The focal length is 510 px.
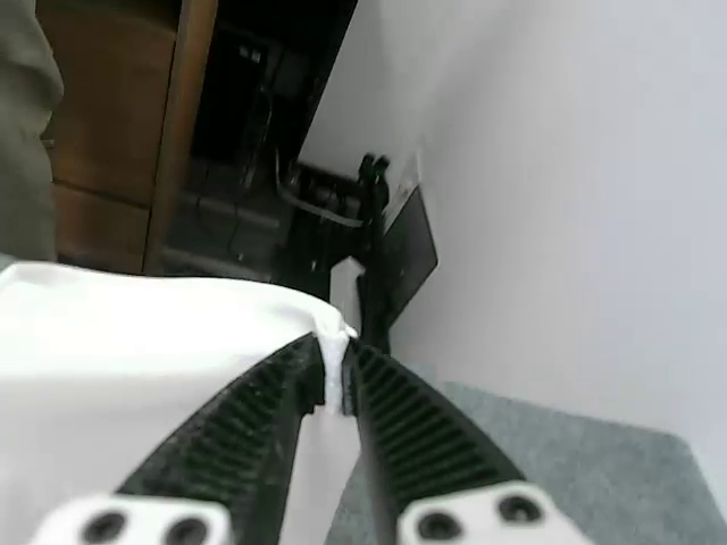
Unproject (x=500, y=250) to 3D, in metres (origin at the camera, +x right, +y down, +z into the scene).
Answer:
(0.216, -0.022, 0.776)

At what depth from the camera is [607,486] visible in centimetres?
41.0

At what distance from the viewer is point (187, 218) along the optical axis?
3.926 feet

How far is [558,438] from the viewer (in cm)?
42.5

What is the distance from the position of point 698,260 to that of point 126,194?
812mm

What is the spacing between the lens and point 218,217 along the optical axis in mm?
1234

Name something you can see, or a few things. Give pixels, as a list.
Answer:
- white shirt (126,376)

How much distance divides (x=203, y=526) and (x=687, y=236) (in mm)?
545

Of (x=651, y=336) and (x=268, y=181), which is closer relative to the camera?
(x=651, y=336)

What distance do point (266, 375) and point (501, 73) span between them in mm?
835

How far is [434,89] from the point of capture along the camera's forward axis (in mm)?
1069

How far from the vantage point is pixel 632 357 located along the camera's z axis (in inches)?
21.10

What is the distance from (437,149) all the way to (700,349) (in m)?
0.643

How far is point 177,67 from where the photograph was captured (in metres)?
0.716

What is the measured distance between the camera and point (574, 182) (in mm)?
649

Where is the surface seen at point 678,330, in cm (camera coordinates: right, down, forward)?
(30.5, 6.2, 49.2)

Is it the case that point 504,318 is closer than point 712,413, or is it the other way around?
point 712,413

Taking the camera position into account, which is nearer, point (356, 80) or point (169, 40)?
point (169, 40)
